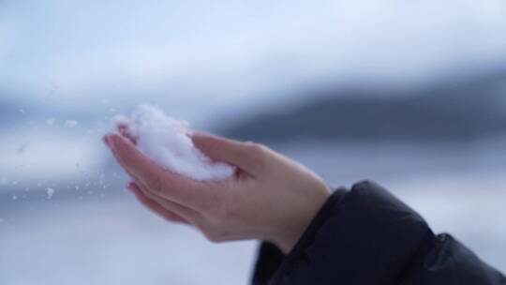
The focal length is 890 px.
Input: Roughly how far is pixel (289,209) from pixel (198,166) in the actual scene? Roughly is fine. Spell it out.
Output: Three inches
Input: the camera and the snowball in hand near (171,144) more than 20 inches apart?
Output: Yep
Input: Looking at this photo, what's the depth of pixel (289,209)? Roughly is fine. Spell it out.
Output: Twenty-six inches
Input: Let me check the distance from the snowball in hand near (171,144) to pixel (288,222). Roughly is fine. Spell it out.
Output: Four inches
Input: At what distance from the camera does pixel (207,162) appear? Roughly is fine. Spell it out.
Output: Twenty-five inches
Input: depth of pixel (198,166)
Roughly is fine. Spell it out.
Output: Twenty-five inches
Input: How much distance separates the camera from pixel (288,222)? Roughly is fine. Spell it out.
Output: Twenty-six inches
